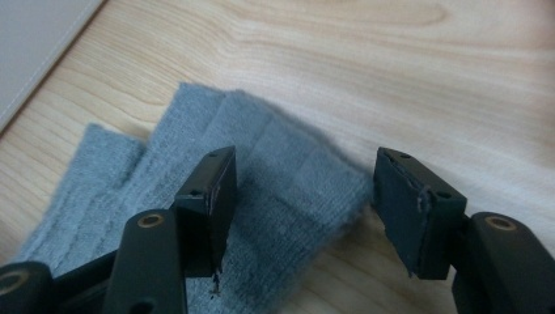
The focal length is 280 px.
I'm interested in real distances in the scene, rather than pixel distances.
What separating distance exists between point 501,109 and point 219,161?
0.110m

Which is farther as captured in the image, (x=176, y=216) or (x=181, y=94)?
(x=181, y=94)

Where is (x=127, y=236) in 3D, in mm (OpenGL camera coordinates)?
(-32, -17, -60)

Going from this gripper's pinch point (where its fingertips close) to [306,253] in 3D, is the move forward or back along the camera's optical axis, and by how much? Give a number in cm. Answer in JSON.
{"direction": "back", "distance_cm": 2.5}

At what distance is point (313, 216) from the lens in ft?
0.292

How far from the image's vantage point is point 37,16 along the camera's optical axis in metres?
0.155

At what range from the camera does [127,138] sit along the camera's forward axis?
0.118 metres

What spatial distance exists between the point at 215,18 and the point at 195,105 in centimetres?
6.9

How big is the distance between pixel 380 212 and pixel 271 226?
3.6cm

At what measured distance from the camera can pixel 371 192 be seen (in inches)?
3.64

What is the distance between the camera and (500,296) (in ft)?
0.160

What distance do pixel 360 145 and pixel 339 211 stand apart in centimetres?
3.9

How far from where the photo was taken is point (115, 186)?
0.369 feet

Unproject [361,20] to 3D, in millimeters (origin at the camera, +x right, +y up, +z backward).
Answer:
(42, 67, -137)

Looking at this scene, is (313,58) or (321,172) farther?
(313,58)

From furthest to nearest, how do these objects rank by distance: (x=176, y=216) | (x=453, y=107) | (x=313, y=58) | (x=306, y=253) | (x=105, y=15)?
(x=105, y=15)
(x=313, y=58)
(x=453, y=107)
(x=306, y=253)
(x=176, y=216)

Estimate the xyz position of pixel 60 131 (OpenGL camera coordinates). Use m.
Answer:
(-0.119, 0.014, -0.156)

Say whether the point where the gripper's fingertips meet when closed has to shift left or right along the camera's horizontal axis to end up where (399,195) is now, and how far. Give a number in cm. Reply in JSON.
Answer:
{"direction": "right", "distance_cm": 2.5}

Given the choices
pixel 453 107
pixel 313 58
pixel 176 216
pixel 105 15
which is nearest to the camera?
pixel 176 216

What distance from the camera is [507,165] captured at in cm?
10.3

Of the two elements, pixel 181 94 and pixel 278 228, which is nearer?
pixel 278 228

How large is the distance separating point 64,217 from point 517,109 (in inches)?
7.31

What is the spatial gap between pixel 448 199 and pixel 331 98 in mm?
73

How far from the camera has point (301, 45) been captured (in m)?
0.140

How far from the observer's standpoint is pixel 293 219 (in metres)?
0.089

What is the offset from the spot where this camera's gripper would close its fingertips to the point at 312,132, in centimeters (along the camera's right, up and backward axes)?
(0.7, 1.9, -1.2)

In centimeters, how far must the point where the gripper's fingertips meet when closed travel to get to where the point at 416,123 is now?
5.3
